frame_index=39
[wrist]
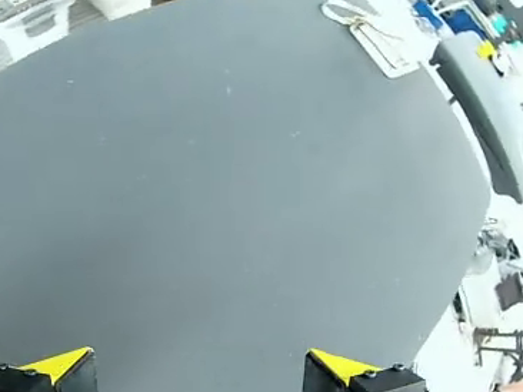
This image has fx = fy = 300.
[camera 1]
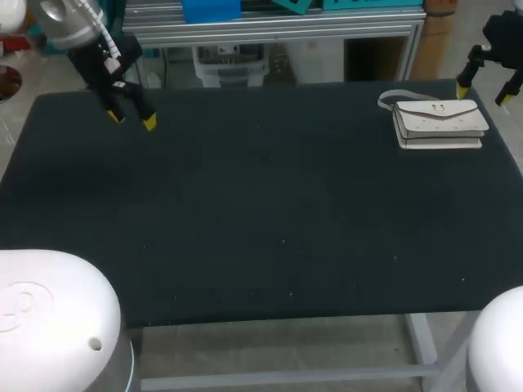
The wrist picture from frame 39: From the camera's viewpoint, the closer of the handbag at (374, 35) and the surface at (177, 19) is the surface at (177, 19).
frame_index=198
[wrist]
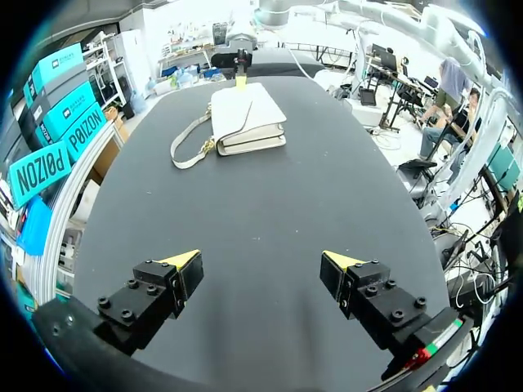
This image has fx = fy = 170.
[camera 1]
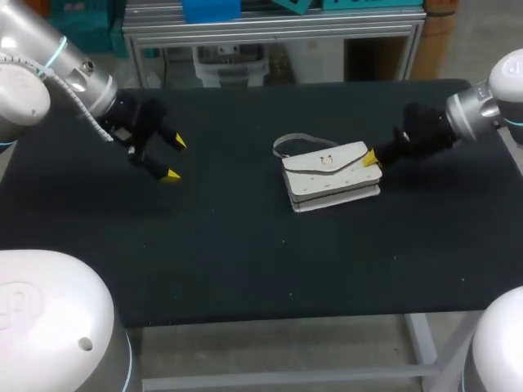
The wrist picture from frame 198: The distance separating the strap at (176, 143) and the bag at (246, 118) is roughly 18.6 cm.
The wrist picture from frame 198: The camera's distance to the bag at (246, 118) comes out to 30.3 cm.
